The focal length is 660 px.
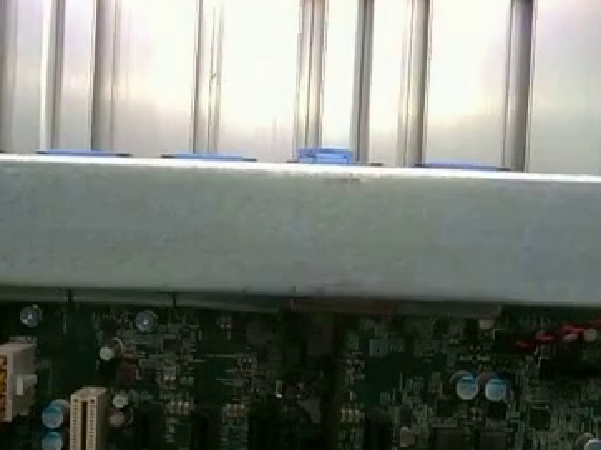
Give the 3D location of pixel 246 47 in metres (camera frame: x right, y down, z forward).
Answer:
(-0.021, -0.067, 0.254)

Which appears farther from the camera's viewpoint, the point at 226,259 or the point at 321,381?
the point at 321,381

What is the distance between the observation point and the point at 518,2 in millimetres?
260

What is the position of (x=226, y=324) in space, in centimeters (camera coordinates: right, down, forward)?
(-2.6, 3.6, 23.1)

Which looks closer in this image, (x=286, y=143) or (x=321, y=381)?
(x=321, y=381)

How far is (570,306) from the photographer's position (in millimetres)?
84

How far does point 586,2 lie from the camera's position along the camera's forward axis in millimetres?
258

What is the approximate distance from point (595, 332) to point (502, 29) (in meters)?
0.12

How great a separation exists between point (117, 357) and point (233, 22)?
133 mm

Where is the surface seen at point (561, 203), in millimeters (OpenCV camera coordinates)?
(33, -3, 83)

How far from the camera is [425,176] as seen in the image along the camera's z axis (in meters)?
0.08

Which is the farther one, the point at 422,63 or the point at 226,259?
the point at 422,63

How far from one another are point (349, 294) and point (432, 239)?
0.041ft

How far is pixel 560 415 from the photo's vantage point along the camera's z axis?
0.23 m

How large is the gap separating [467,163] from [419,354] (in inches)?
2.94

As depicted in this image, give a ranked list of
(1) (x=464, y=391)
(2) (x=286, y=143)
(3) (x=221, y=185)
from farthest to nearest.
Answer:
(2) (x=286, y=143), (1) (x=464, y=391), (3) (x=221, y=185)

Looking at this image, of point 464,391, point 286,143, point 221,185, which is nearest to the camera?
point 221,185

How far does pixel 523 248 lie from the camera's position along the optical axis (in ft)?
0.27

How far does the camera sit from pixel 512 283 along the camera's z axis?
8.3cm

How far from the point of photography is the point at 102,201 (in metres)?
0.08

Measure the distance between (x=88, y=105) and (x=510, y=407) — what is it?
0.19m

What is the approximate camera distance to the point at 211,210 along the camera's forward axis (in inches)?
3.22
